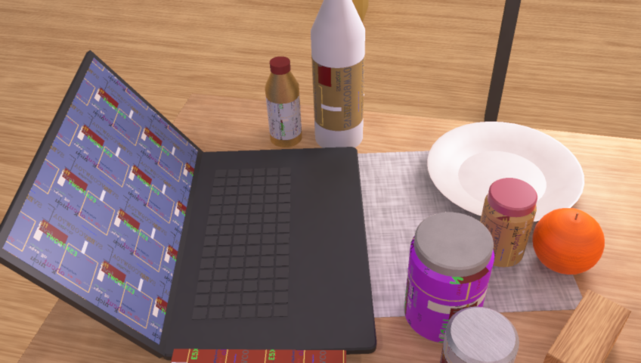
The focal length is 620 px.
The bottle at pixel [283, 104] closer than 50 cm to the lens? No
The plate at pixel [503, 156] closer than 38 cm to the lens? No
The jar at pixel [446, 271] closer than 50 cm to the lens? No
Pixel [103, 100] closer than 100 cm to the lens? Yes
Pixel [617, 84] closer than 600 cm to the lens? Yes
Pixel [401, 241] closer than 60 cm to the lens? No
